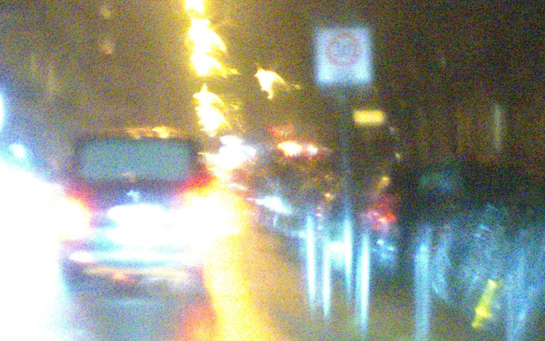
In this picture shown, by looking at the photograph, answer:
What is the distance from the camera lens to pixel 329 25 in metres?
18.6

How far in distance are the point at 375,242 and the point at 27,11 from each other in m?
54.6

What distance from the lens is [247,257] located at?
1986 cm

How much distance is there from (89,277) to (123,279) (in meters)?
0.41

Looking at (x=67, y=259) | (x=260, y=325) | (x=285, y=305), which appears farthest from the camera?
(x=67, y=259)

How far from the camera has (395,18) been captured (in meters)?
18.5

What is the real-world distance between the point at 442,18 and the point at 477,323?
468 cm

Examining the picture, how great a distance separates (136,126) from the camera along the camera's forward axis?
19940 mm

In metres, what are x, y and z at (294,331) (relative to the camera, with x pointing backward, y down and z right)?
(-15.96, 1.49, 0.21)

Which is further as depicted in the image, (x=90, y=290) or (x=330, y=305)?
(x=90, y=290)

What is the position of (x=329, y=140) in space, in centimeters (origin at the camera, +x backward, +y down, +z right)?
(-1862, -33, 62)

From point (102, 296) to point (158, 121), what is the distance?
2.12 m

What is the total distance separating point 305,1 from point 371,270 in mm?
2976

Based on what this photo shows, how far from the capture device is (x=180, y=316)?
65.1 ft

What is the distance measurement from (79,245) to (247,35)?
3.34 m

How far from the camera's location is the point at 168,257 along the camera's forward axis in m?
19.9

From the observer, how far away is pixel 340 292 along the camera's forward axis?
18.5m

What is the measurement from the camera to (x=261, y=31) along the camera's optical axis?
731 inches

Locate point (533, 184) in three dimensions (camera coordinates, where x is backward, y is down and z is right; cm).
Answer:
(-1664, 14, 251)

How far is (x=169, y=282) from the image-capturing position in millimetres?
19901

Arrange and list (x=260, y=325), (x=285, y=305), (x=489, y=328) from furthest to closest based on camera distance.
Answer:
(x=285, y=305) > (x=260, y=325) > (x=489, y=328)

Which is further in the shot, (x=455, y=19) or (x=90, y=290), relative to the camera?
(x=90, y=290)

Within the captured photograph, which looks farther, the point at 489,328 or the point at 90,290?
the point at 90,290
